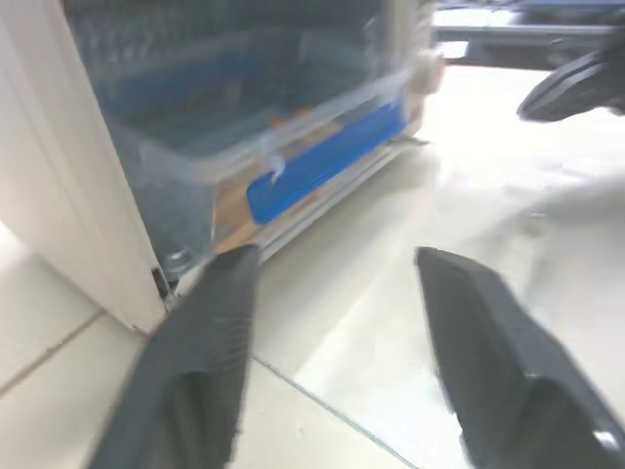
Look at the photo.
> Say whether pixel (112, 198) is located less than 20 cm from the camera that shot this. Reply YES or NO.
YES
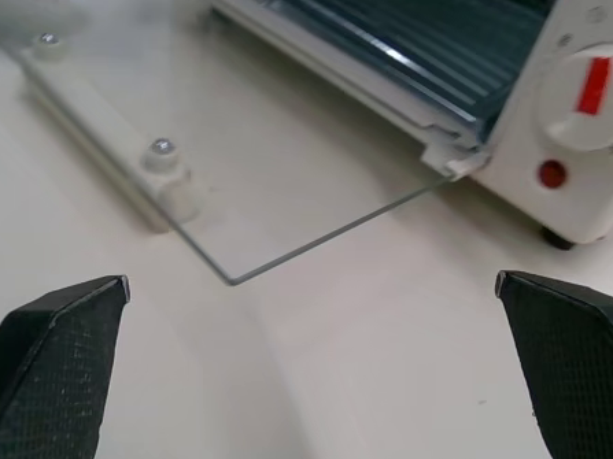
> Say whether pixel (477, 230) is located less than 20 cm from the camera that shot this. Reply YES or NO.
NO
